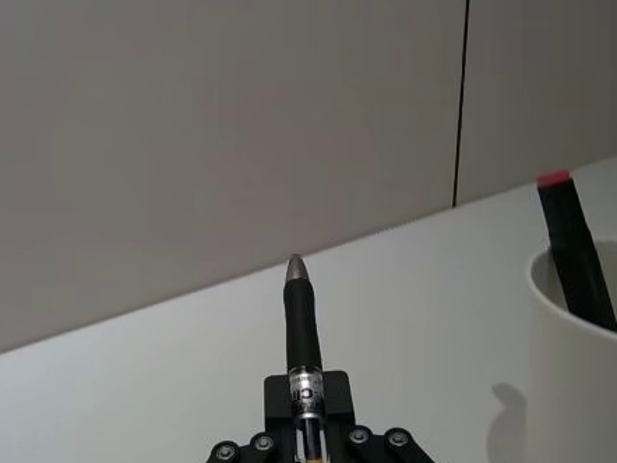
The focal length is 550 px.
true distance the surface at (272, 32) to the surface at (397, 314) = 9.1 inches
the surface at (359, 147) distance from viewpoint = 19.2 inches
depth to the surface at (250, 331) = 15.7 inches
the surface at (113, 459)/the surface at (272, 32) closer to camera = the surface at (113, 459)
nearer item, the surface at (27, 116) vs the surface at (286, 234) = the surface at (27, 116)
